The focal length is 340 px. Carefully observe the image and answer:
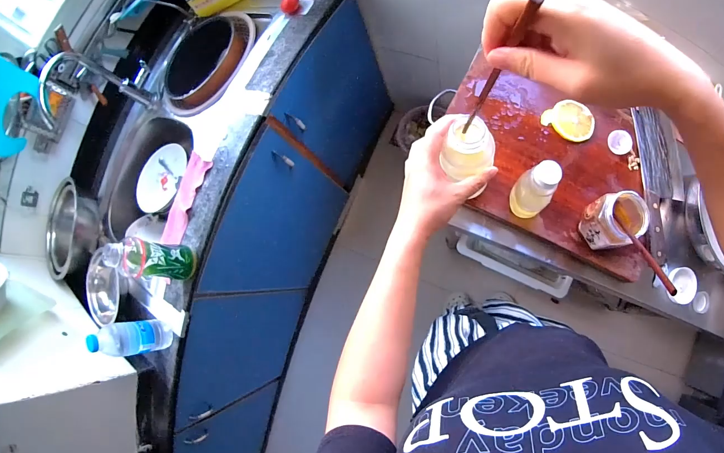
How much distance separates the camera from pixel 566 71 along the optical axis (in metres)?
0.146

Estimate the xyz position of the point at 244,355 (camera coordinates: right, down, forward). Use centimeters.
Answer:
(-35.1, 35.3, 89.4)

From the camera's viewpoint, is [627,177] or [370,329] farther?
[627,177]

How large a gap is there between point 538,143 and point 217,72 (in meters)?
0.673

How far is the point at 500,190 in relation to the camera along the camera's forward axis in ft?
1.586

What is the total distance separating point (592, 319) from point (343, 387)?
1201mm

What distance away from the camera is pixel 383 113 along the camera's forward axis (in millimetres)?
1283

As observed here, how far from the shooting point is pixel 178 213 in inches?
26.02

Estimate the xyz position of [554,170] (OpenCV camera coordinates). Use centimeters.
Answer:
(21.2, -6.7, 33.8)

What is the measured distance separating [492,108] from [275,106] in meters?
0.470

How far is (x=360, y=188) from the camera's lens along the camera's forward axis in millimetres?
1359

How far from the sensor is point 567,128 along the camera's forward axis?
1.502 ft

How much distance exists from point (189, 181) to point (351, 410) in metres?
0.579

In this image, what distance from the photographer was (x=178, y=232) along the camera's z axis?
0.657 metres

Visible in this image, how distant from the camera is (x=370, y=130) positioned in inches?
49.31

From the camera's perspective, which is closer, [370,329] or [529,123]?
[370,329]

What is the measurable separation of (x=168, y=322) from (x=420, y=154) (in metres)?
0.624

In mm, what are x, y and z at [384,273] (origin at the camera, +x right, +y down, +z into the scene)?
(24, 51, 369)

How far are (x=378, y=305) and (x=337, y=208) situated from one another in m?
0.914

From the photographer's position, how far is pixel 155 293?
0.663 m

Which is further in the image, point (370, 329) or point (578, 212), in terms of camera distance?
point (578, 212)
